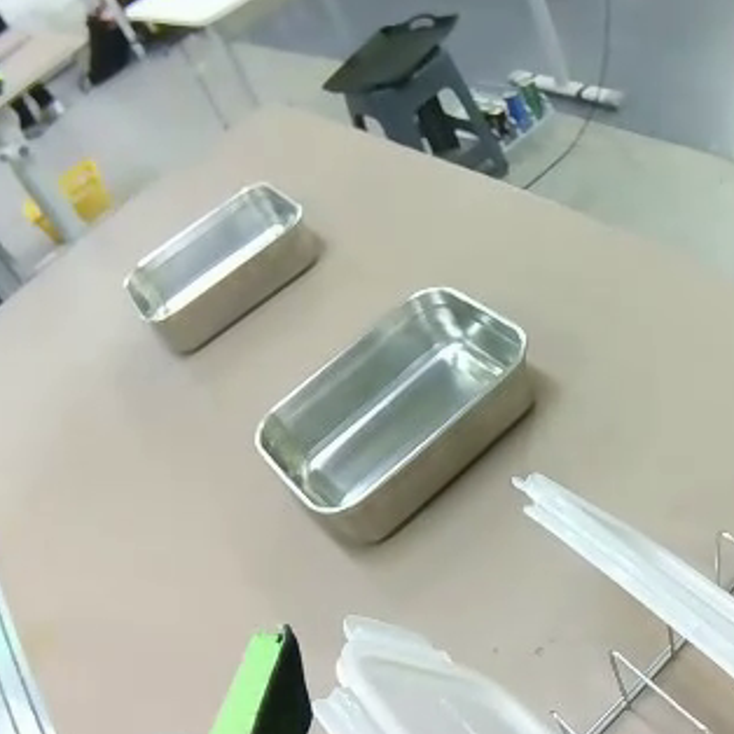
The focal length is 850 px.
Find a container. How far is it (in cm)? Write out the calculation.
Pixel: (400, 410)
Endpoints: (301, 498), (501, 319)
Apparent span = sqrt((501 - 301)^2 + (498 - 319)^2) = 268 px
Actual span ≈ 19.1 cm
Distance = focal length * actual span / apparent span = 850 * 19.1 / 268 = 60.6 cm
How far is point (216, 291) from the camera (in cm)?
75.7
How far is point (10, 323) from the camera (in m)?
0.984
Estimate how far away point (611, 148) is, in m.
2.394
